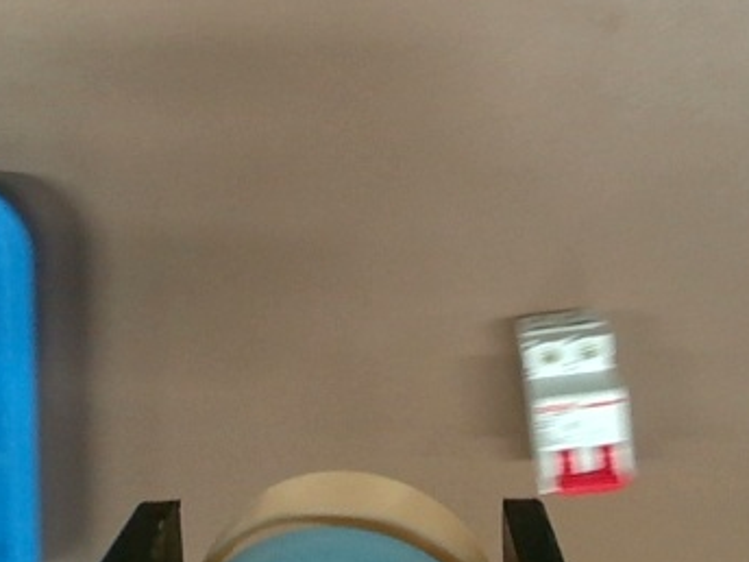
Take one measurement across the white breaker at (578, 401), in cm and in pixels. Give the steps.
True size ≈ 4.3 cm
Endpoints: (527, 409), (628, 395)
Size in the image = √((628 − 527)² + (409 − 395)²) = 102 px
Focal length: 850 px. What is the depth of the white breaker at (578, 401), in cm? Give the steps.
Depth = focal length × true size / size in the image = 850 × 4.3 / 102 = 35.8 cm
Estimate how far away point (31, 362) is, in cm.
40.6
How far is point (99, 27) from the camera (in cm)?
39.6
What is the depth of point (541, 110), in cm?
39.5
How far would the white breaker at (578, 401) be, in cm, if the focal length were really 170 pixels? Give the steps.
Depth = focal length × true size / size in the image = 170 × 4.3 / 102 = 7.2 cm
